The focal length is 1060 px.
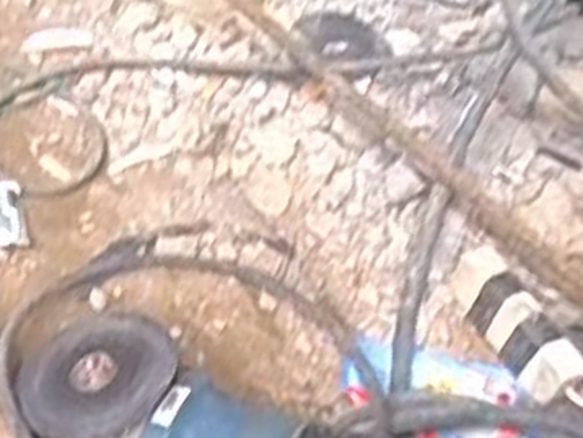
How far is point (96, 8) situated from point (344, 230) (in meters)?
0.314

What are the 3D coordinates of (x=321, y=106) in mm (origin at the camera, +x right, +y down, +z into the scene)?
(22, -88, 869)

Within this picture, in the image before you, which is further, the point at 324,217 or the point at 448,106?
the point at 448,106

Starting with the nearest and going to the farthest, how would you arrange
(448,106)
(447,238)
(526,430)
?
1. (526,430)
2. (447,238)
3. (448,106)

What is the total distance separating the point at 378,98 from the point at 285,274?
194mm

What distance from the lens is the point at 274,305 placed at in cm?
75.1

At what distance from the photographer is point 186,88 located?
876mm

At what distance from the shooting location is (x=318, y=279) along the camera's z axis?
76.9 cm

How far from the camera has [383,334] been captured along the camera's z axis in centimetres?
74.8

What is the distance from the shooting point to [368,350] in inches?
28.83

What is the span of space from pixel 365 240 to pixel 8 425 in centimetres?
31.9

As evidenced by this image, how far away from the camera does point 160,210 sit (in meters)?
0.789

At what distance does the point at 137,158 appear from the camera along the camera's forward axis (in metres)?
0.820

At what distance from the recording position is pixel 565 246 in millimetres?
803

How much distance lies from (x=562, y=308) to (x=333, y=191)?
0.185 m

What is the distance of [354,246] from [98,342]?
0.234 metres

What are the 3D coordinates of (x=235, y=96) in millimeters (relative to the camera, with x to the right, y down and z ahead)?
(-46, -98, 870)

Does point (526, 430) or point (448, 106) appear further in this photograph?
point (448, 106)

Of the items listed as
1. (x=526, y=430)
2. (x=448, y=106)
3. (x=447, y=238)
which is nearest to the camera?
(x=526, y=430)

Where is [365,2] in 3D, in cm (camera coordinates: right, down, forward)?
(6.2, -18.8, 97.1)

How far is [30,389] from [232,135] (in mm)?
309

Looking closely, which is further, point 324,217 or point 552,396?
point 324,217

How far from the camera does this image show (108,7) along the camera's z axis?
3.075 ft
